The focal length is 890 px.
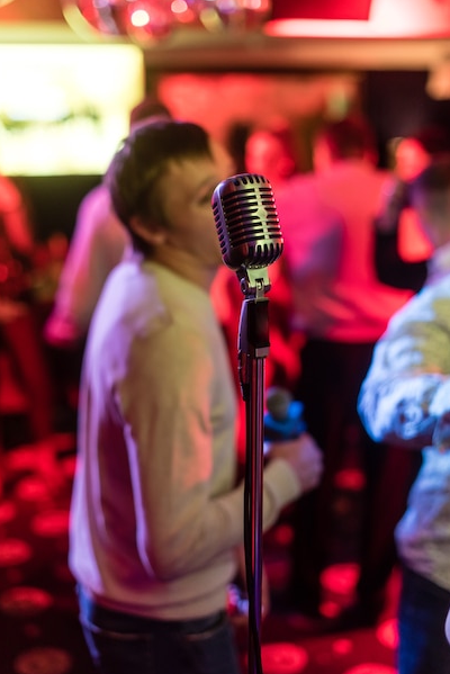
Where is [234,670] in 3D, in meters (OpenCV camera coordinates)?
(0.02, 0.53, 1.41)

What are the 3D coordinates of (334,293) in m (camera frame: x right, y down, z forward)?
(0.39, -0.16, 3.17)

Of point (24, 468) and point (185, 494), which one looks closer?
point (185, 494)

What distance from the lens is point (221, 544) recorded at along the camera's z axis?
4.40ft

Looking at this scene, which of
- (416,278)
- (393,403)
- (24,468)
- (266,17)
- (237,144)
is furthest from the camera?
(237,144)

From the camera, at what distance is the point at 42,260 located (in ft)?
15.9

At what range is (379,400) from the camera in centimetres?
127

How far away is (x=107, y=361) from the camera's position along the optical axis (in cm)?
136

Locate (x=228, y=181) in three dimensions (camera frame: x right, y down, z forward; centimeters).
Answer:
(0, -17, 96)

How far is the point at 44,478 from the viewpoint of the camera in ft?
14.0

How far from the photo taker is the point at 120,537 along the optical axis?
1.41 metres

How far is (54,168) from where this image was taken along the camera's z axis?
19.1 feet

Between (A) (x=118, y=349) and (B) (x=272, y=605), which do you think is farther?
(B) (x=272, y=605)

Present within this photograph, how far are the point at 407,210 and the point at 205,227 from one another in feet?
6.47

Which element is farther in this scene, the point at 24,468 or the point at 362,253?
the point at 24,468

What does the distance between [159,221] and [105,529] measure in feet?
1.64

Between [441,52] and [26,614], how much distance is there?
5.37 m

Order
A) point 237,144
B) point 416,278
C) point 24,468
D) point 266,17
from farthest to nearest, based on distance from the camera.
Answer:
point 237,144 > point 24,468 > point 266,17 > point 416,278

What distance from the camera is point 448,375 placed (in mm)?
1271

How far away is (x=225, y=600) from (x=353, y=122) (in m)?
2.32

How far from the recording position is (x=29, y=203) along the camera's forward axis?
5.77m

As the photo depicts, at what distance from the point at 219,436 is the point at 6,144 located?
4.70 meters

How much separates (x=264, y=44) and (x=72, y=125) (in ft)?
5.43
